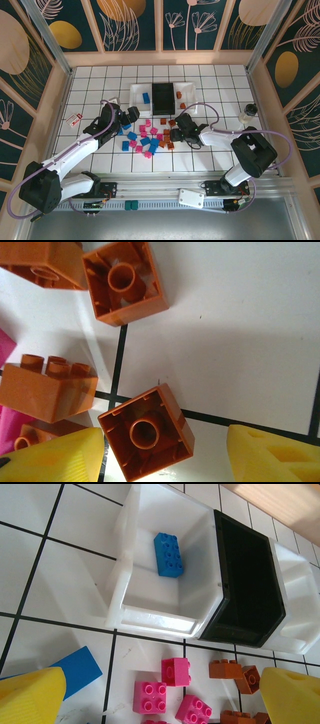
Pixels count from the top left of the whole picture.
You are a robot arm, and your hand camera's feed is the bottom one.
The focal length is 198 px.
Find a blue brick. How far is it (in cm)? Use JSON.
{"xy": [168, 553], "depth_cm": 28.8}
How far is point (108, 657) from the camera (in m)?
0.223
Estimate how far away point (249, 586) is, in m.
0.342
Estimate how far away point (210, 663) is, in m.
0.288
